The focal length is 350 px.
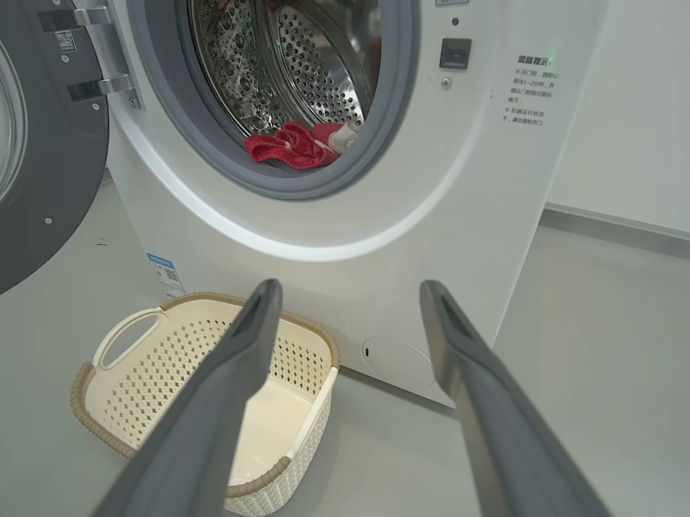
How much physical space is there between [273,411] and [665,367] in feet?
2.052

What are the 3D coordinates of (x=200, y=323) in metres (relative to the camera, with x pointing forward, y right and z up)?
(0.499, -0.211, -0.095)

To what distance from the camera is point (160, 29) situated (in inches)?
15.13

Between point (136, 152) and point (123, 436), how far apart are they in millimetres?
352

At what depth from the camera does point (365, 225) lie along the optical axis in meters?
0.377

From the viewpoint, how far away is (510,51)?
241 mm

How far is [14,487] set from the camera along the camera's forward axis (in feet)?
1.265

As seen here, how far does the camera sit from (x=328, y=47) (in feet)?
2.158

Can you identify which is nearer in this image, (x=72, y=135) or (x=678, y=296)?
(x=72, y=135)

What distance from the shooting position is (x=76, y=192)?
1.272ft

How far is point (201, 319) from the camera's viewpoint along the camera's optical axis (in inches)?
19.51

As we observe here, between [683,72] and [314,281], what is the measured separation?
0.755 metres

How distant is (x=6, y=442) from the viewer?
17.00 inches

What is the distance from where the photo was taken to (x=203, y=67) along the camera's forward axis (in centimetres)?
45.6

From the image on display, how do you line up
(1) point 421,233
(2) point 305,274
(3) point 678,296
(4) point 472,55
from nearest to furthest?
1. (4) point 472,55
2. (1) point 421,233
3. (2) point 305,274
4. (3) point 678,296

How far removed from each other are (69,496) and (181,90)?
20.04 inches

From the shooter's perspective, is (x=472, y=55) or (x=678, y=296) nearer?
(x=472, y=55)

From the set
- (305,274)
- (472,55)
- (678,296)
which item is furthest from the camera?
(678,296)

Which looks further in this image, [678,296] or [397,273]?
[678,296]

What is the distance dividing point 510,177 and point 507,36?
0.095m

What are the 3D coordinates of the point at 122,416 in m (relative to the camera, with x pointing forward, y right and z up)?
(0.402, -0.273, -0.192)

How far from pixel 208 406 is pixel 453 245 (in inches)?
11.81

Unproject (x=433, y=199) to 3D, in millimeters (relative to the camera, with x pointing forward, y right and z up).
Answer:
(320, 79, 53)
